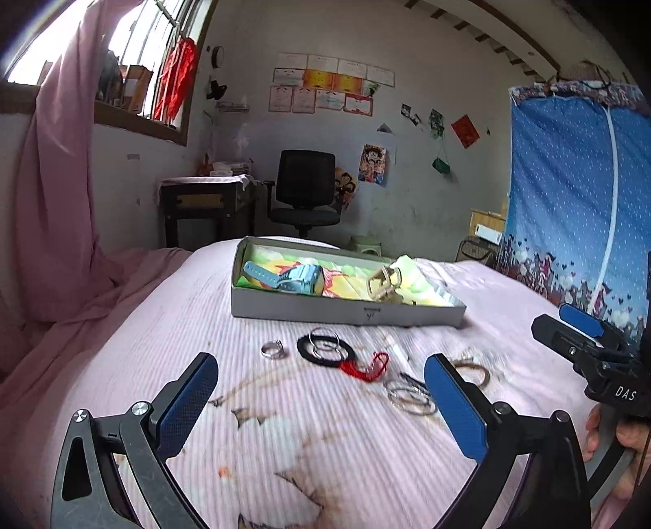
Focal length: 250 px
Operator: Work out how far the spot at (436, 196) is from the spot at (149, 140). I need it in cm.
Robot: 252.8 centimetres
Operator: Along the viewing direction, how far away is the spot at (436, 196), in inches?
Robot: 91.7 inches
